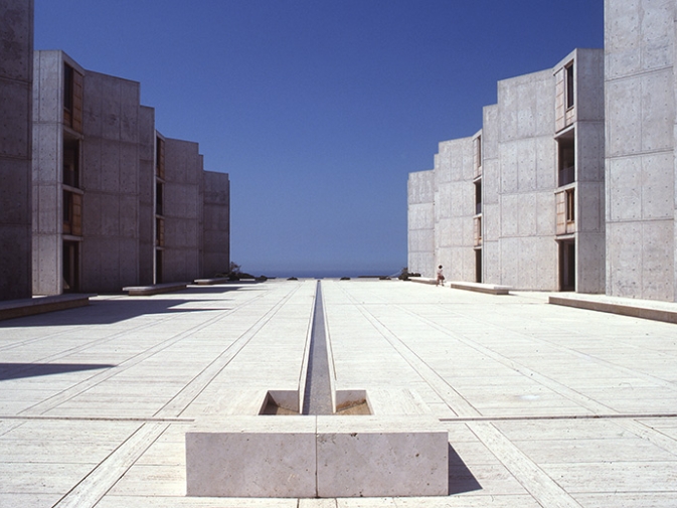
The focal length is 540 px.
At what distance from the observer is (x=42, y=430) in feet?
16.1

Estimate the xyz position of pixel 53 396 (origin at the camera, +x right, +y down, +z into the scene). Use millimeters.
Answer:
(-3214, 1612, 6079)

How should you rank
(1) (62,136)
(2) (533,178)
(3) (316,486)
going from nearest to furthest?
(3) (316,486), (1) (62,136), (2) (533,178)

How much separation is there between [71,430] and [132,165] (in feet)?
84.3

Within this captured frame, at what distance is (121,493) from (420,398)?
238cm

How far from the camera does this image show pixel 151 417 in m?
5.29

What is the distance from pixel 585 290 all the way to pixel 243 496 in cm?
2494

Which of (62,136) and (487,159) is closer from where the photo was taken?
(62,136)

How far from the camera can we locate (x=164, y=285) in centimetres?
2828

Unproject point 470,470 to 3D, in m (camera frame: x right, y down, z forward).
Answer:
(0.97, 1.59, 4.04)

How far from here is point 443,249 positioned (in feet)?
141

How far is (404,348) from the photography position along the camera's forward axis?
9616 millimetres

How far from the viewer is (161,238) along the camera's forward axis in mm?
38560

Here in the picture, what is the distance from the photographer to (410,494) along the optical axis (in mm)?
3543

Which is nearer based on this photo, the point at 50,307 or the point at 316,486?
the point at 316,486

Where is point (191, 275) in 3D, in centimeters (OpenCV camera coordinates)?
(-1110, 159, 4091)

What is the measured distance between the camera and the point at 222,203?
169ft

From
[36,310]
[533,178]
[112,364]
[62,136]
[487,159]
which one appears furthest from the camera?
[487,159]

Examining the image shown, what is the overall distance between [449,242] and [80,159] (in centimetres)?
2674

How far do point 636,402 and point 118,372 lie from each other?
639 centimetres

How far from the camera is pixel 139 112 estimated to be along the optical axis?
96.5 feet

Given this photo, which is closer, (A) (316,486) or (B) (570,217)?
(A) (316,486)

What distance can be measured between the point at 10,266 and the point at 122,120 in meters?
13.0
